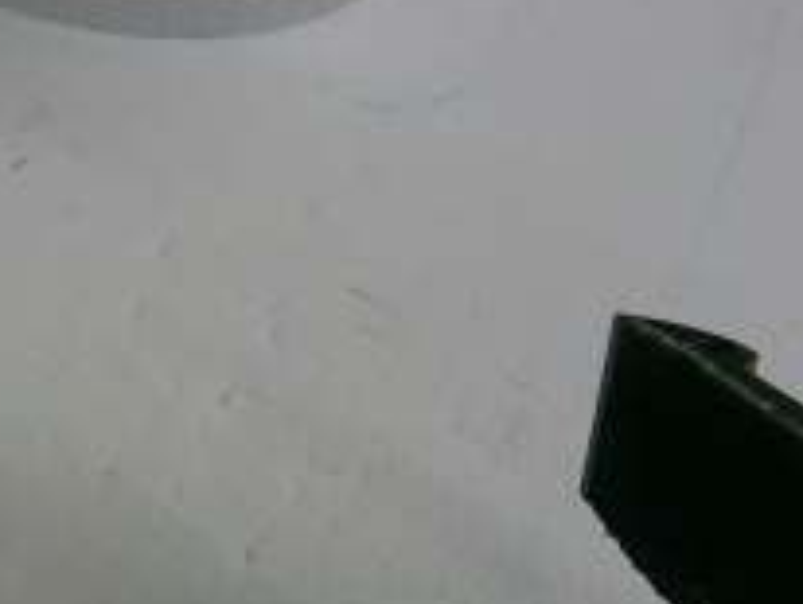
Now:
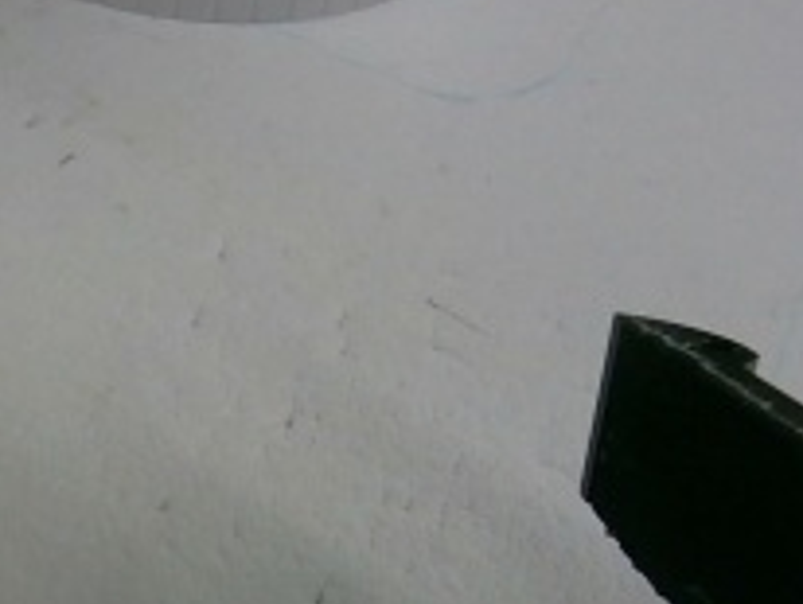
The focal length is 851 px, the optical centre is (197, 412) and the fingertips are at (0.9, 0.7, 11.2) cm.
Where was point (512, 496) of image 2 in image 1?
[428, 461]
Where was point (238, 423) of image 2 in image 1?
[178, 399]
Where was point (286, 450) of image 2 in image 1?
[221, 422]
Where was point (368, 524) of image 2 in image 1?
[295, 485]
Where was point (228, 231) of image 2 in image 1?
[169, 229]
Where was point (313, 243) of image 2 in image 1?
[247, 238]
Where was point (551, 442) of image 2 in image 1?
[460, 412]
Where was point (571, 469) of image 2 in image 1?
[479, 439]
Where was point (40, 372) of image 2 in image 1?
out of view
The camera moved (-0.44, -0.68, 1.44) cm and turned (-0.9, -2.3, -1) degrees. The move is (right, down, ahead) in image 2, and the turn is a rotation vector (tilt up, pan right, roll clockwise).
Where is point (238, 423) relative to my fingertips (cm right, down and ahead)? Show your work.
In image 1: (178, 399)
Lens distortion: small
Without the rotation = (178, 399) rotated by (0.9, 2.3, 1) degrees = (213, 386)
Shift in y = 386 − 423 = -37 px
Pixels from centre = 386 − 412 = -26 px
Depth = (focal length × move down − pixels from centre × move ahead) ÷ shift = (851 × (-0.68) − (-26) × 1.44) ÷ (-37) = (-578.68 − (-37.44)) ÷ (-37) = -541.24 ÷ (-37) = 14.6 cm
Right of the camera = (x − centre x) × depth ÷ focal length = (238 − 197) × 14.6 ÷ 851 = 0.7 cm
Down from the camera = (y − centre y) × depth ÷ focal length = (423 − 412) × 14.6 ÷ 851 = 0.2 cm
Offset = (right, down, depth) − fingertips = (0.7, 0.2, 14.6) − (0.9, 0.7, 11.2) = (-0.2, -0.5, 3.4) cm
Between the fingers? no
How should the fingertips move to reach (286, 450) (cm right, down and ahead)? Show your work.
In image 1: (221, 422)
Lens distortion: small
Without the rotation = (221, 422) rotated by (0.9, 2.3, 1) degrees = (255, 409)
Shift in y = 409 − 450 = -41 px
Pixels from centre = 409 − 412 = -3 px
Depth = (focal length × move down − pixels from centre × move ahead) ÷ shift = (851 × (-0.68) − (-3) × 1.44) ÷ (-41) = (-578.68 − (-4.32)) ÷ (-41) = -574.36 ÷ (-41) = 14.0 cm
Right of the camera = (x − centre x) × depth ÷ focal length = (286 − 197) × 14.0 ÷ 851 = 1.5 cm
Down from the camera = (y − centre y) × depth ÷ focal length = (450 − 412) × 14.0 ÷ 851 = 0.6 cm
Offset = (right, down, depth) − fingertips = (1.5, 0.6, 14.0) − (0.9, 0.7, 11.2) = (0.6, -0.1, 2.8) cm
Between the fingers? no
